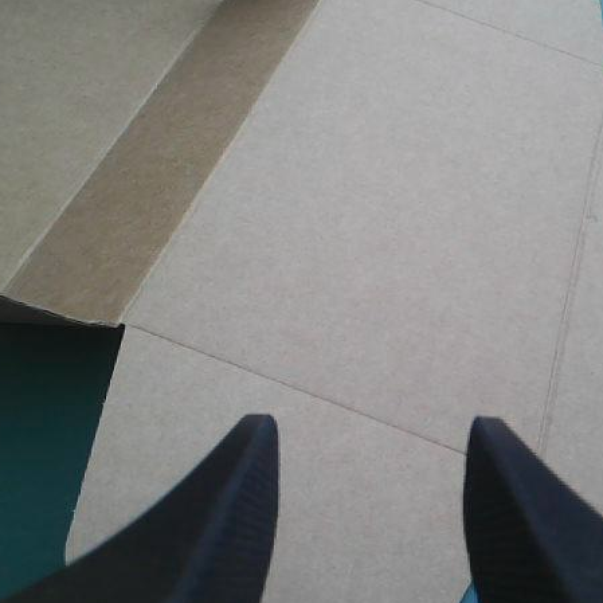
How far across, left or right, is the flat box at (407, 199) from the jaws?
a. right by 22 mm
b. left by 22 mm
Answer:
a
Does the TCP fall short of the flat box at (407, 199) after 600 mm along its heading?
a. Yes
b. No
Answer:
b
